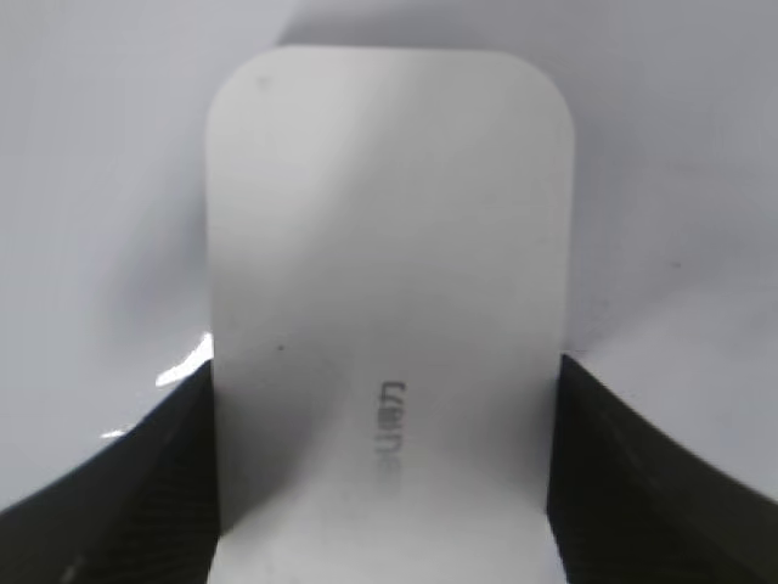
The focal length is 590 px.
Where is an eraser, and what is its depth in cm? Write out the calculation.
Pixel: (389, 280)
Opposite edges: (212, 315), (565, 315)
Span in pixels = 565 - 212 = 353 px
Physical span ≈ 6.3 cm
Distance from the camera = focal length × physical span / span in pixels = 590 × 6.3 / 353 = 10.5 cm
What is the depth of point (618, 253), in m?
0.138
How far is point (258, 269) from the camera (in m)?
0.103
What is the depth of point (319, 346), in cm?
10.6
